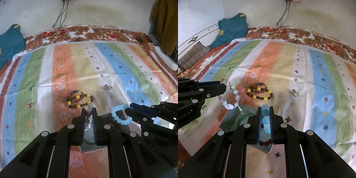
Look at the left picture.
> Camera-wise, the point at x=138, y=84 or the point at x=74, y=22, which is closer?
The point at x=138, y=84 is closer.
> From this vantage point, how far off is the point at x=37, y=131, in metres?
The depth is 0.219m.
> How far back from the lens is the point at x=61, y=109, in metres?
Looks like 0.283m.
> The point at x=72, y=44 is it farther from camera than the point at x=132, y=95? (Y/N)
Y
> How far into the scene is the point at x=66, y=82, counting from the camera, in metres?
I'd estimate 0.359m.
